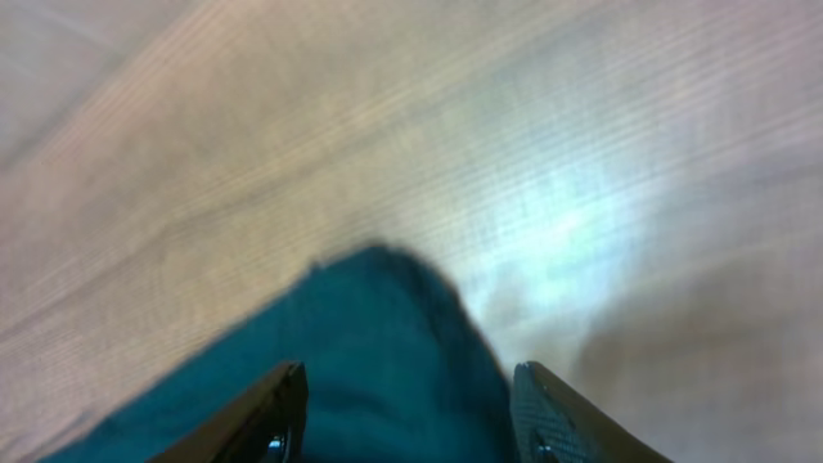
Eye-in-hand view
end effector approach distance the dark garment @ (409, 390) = 7.4cm
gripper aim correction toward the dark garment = Right 0.0cm / down 7.8cm
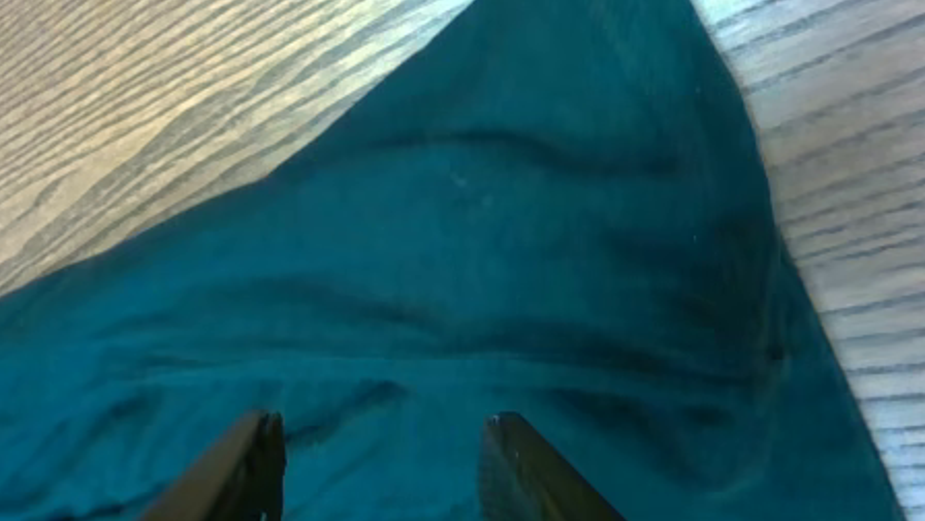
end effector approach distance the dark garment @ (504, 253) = 11.1cm
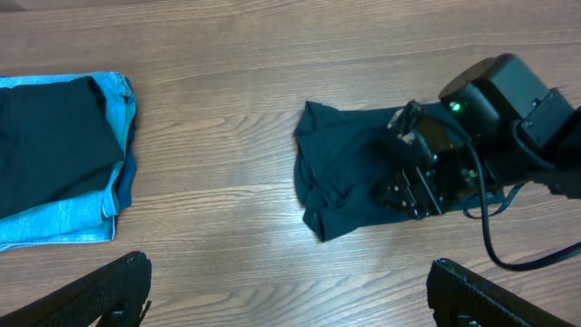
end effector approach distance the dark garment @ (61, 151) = 27.6cm
